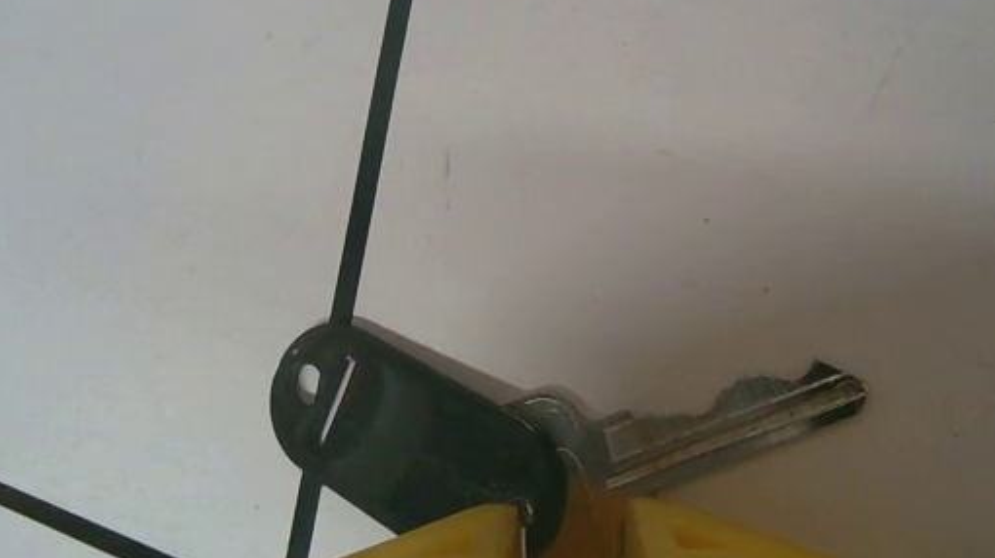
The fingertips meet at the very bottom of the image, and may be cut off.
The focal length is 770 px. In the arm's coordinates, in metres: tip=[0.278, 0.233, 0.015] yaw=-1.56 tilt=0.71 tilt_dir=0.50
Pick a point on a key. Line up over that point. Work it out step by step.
Key: pixel (422, 422)
Where the gripper would land: (585, 535)
Offset right in the image ≈ -0.022 m
Offset up in the image ≈ 0.013 m
Image right, in the arm's axes = (cos(yaw), sin(yaw)) = (cos(-1.56), sin(-1.56)) = (0.011, -1.000)
Image up, in the arm's axes = (-sin(yaw), cos(yaw)) = (1.000, 0.011)
Move = offset right * image right + offset up * image up = -0.022 * (0.011, -1.000) + 0.013 * (1.000, 0.011) = (0.013, 0.022) m
New position = tip + move = (0.278, 0.233) + (0.013, 0.022) = (0.291, 0.255) m
Length of the move = sqrt(0.013^2 + 0.022^2) = 0.026 m
Lined up already (within 0.02 m)? 0.026 >= 0.02, so no
